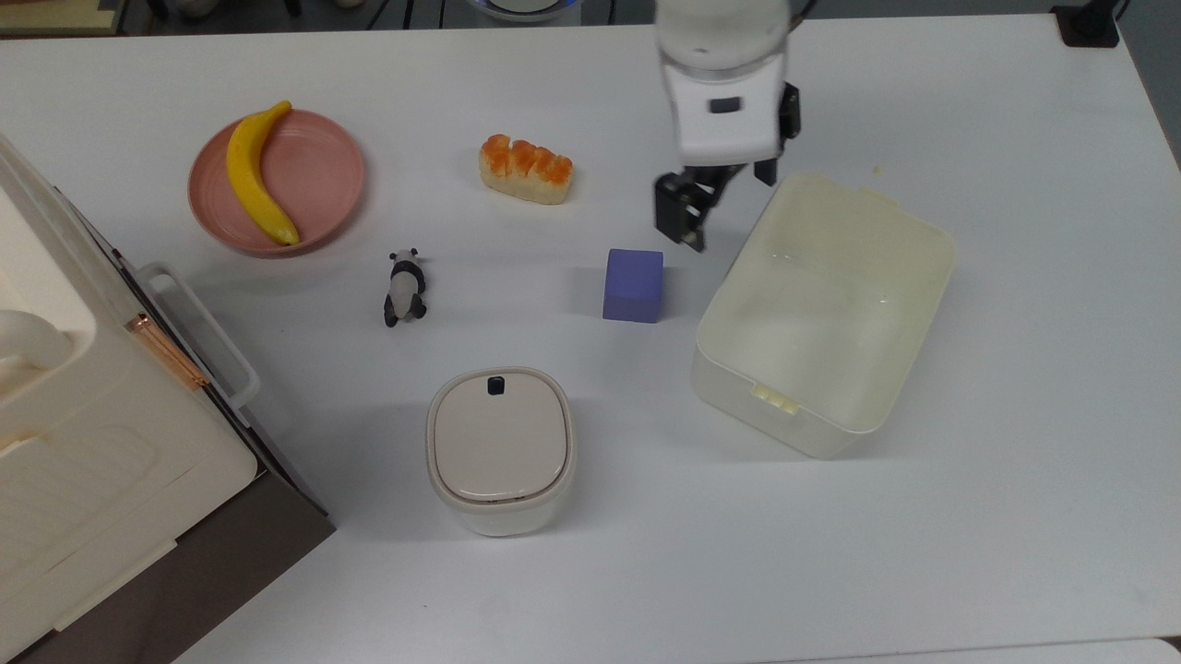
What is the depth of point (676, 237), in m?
0.67
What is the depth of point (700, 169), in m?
0.63
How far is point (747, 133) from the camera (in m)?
0.53
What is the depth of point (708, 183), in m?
0.66
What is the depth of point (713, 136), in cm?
52.9
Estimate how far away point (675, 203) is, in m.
0.63
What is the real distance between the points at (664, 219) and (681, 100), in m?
0.15
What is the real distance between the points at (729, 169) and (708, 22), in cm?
16.2
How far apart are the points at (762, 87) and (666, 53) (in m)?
0.07
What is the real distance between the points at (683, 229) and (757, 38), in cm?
18.7
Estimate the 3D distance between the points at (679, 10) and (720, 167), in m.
0.17
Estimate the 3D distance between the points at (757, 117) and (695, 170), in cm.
11.6
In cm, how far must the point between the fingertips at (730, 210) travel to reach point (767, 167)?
4.9
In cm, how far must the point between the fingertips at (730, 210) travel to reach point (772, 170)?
5.0
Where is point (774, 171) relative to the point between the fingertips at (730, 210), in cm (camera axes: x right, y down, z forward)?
3.6, -3.2, -1.5
